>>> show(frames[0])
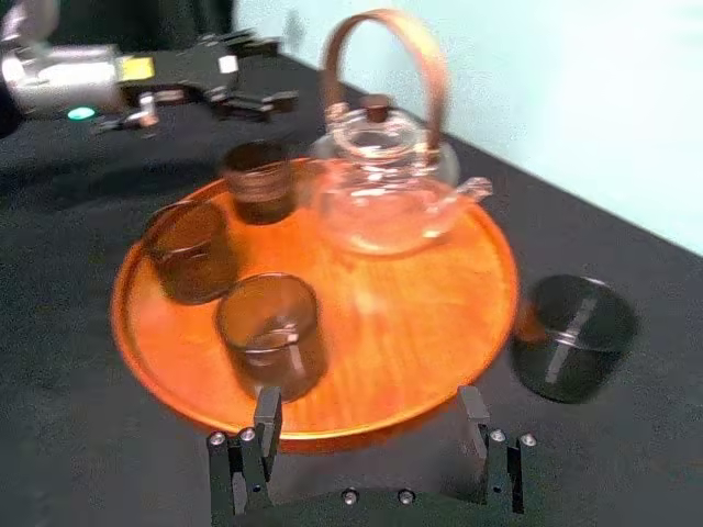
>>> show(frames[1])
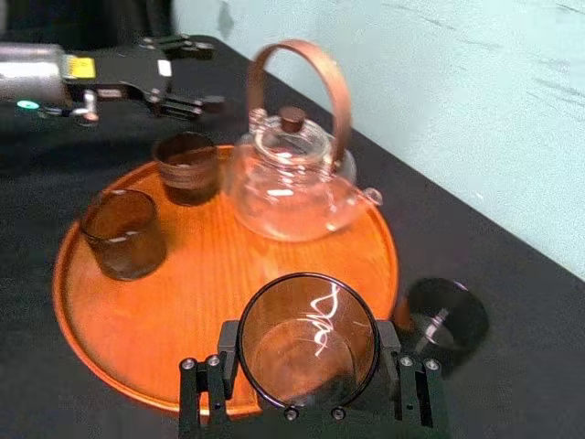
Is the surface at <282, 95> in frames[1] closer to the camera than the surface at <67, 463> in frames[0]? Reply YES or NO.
NO
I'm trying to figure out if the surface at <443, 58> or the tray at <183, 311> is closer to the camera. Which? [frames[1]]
The tray at <183, 311>
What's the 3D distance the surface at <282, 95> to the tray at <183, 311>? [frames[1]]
45.6 cm
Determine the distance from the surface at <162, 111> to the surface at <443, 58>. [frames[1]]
32.4 cm
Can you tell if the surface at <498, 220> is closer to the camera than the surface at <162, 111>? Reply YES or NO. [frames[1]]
NO
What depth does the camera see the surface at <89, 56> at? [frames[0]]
35.1 cm
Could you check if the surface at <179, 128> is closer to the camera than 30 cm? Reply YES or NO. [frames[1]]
NO
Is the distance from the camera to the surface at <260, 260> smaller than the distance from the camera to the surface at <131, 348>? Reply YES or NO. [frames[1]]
NO
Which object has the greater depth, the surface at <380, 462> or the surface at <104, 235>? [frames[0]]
The surface at <104, 235>
